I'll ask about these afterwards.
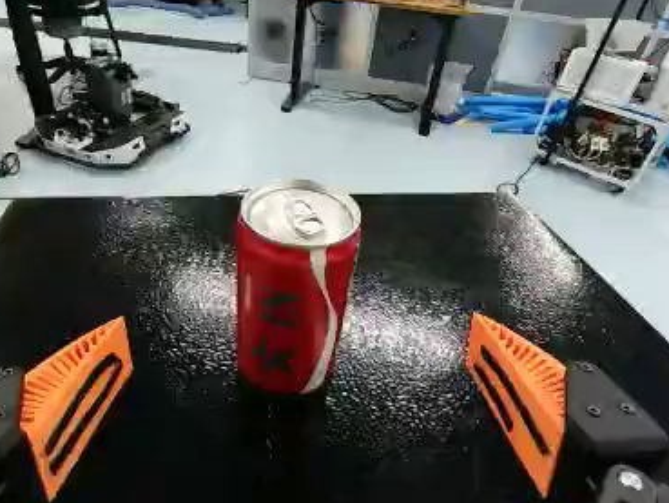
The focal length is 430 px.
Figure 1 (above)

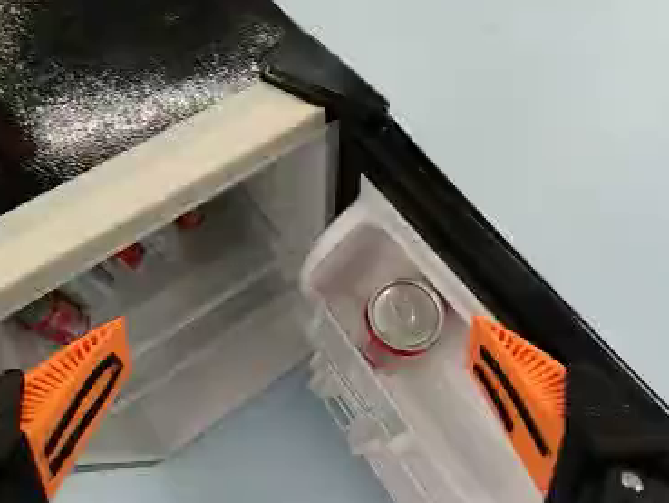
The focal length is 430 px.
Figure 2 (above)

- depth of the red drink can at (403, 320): 11.8 inches
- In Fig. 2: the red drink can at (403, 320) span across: 2.1 inches
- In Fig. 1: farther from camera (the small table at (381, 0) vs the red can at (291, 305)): the small table
